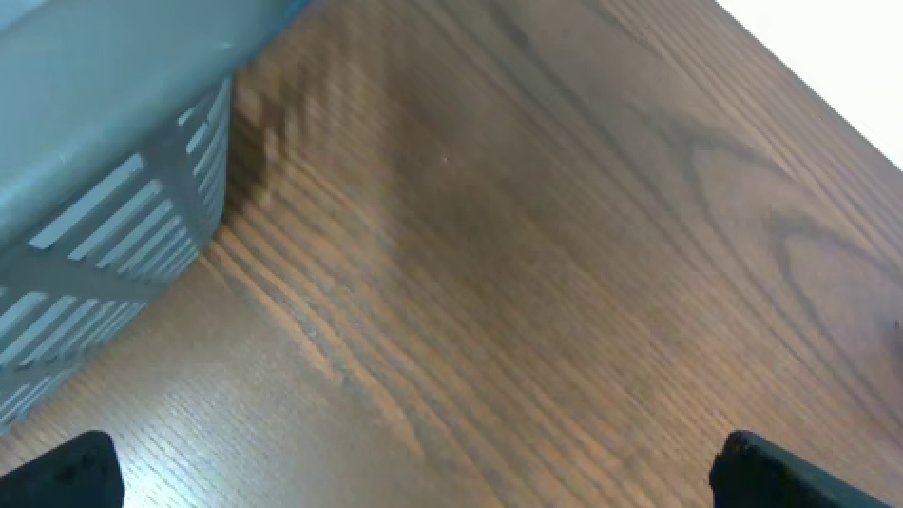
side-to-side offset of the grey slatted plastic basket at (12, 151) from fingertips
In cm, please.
For the grey slatted plastic basket at (12, 151): 5.1 cm left.
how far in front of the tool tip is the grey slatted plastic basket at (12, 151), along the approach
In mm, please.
Approx. 6 mm.
